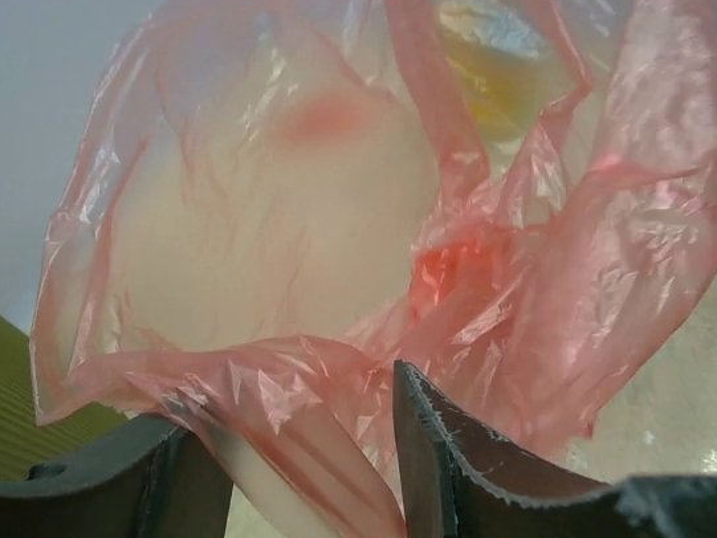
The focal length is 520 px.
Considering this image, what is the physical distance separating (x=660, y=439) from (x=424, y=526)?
1.107 ft

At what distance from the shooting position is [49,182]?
0.624 metres

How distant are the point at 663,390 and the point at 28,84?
2.294 ft

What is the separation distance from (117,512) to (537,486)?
0.171 ft

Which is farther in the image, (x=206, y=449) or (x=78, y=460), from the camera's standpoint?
(x=206, y=449)

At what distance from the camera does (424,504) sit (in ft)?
0.297

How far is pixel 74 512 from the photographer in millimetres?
51

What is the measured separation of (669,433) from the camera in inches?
13.98

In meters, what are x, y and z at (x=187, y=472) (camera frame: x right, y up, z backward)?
(-0.030, -0.036, -0.089)

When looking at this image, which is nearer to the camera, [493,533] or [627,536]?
[627,536]

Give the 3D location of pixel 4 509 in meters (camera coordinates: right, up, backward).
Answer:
(-0.030, -0.021, -0.042)

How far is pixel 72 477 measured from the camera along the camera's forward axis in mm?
64

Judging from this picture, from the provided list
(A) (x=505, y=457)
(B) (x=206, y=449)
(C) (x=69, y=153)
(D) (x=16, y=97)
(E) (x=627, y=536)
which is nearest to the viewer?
(E) (x=627, y=536)

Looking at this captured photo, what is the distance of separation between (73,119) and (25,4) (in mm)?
128

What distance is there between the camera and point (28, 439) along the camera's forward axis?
0.308m

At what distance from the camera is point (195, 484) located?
9.4 centimetres

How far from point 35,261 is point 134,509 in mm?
671

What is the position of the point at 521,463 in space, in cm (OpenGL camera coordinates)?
(2.5, -2.9, -7.8)

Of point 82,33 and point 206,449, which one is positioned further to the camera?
point 82,33

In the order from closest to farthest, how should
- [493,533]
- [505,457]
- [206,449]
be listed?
[493,533] → [505,457] → [206,449]

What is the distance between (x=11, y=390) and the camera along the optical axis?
309 millimetres

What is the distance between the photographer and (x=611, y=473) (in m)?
0.351
